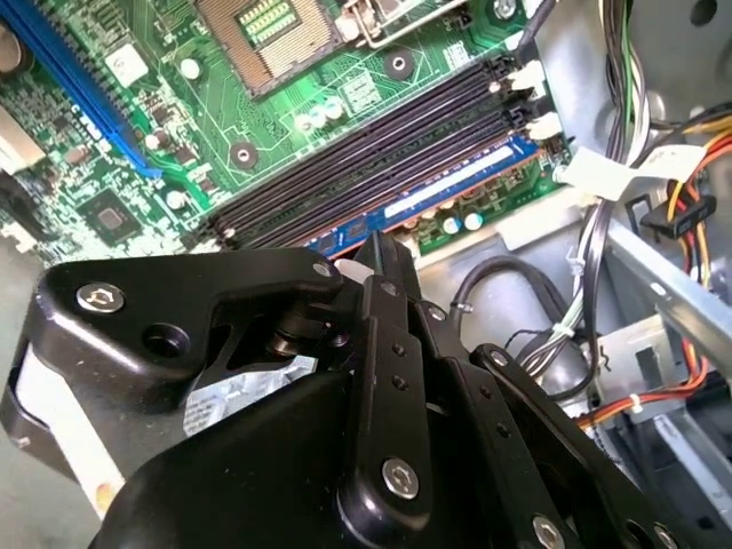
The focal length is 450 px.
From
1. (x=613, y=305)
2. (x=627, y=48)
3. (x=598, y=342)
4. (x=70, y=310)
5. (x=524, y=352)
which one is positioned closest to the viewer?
(x=70, y=310)

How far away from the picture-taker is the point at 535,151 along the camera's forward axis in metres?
0.161

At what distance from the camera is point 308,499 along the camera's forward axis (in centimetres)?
6.1

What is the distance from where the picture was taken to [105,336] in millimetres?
64

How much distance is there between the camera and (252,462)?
0.202ft

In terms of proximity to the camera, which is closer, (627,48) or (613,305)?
(627,48)

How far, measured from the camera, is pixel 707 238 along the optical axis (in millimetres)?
212

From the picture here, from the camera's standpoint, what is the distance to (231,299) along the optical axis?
87mm

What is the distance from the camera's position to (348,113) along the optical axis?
187 mm

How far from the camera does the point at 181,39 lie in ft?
0.568

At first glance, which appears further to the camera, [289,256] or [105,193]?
[105,193]

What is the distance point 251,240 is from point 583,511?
0.549 feet

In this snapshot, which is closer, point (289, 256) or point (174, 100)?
point (289, 256)

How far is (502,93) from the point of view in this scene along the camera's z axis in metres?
0.176

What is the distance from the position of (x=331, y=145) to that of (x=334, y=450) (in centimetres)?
14.1

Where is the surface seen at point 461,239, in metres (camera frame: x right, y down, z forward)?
(0.048, -0.017, 0.225)

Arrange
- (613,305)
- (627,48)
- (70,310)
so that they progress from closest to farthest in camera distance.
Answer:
1. (70,310)
2. (627,48)
3. (613,305)

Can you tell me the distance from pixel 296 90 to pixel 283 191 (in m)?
0.042

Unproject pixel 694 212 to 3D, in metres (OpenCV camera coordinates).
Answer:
(0.137, -0.026, 0.186)

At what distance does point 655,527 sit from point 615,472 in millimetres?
12

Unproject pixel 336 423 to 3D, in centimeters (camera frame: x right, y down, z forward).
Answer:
(-0.5, 2.5, 7.6)

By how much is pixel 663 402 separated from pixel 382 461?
20.0cm

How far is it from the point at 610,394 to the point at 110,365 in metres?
0.209
